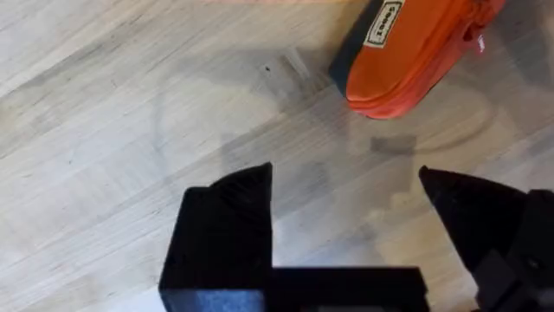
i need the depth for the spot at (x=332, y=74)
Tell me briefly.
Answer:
Somewhere near 300mm.
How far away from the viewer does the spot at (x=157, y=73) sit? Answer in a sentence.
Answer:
The camera is 297mm from the spot at (x=157, y=73).
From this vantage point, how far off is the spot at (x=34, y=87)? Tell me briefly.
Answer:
Maybe 301mm.
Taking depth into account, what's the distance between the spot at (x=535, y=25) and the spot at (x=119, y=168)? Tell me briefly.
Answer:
Roughly 419mm.
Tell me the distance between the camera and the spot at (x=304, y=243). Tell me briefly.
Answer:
Looks like 332mm.
